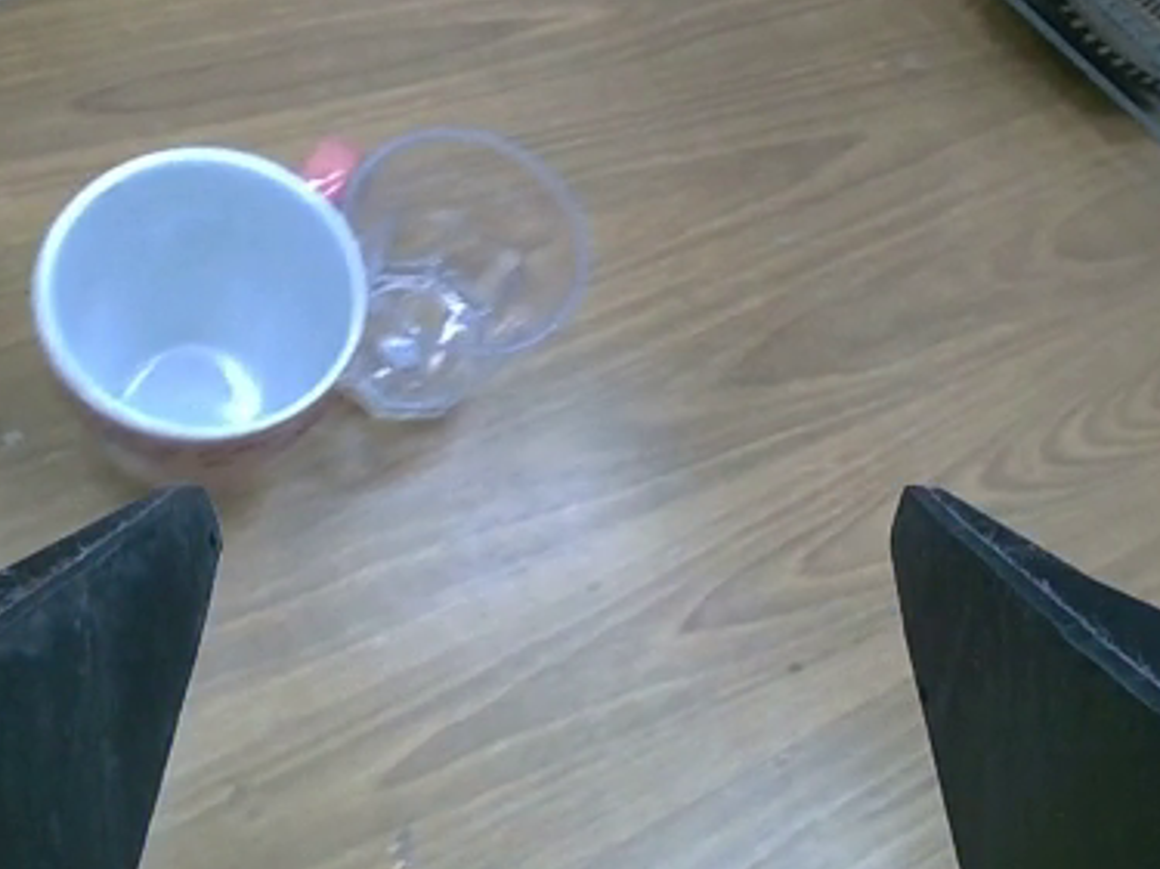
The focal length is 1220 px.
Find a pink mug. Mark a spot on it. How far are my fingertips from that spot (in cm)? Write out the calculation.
Where the fingertips would meet: at (549, 520), depth ≈ 14.9 cm
Pink mug: at (199, 282), depth ≈ 30.9 cm
Ahead = object depth - fingertip depth = 30.9 - 14.9 = 16.0 cm
Right of the fingertips ≈ -9.7 cm
Down from the fingertips ≈ -4.0 cm
Total distance = sqrt(ahead^2 + right^2 + down^2) = sqrt(16.0^2 + (-9.7)^2 + (-4.0)^2) = 19.1 cm
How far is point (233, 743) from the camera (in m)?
0.311
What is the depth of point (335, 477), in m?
0.344
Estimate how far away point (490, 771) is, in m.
0.329
